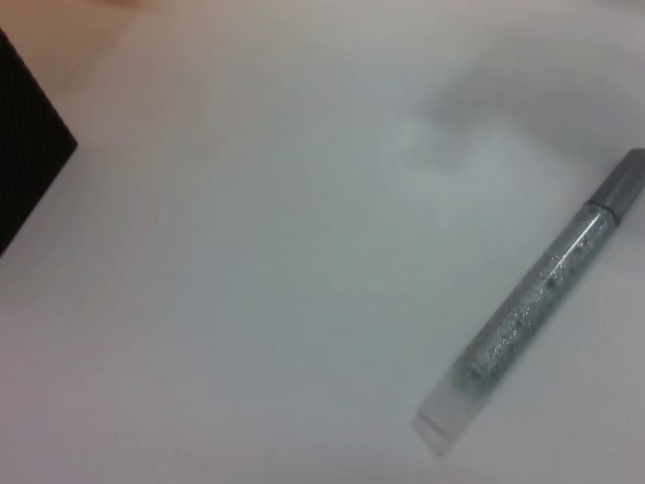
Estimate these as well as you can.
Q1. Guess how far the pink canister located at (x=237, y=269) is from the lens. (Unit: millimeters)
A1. This image doesn't seem to have a pink canister in it.

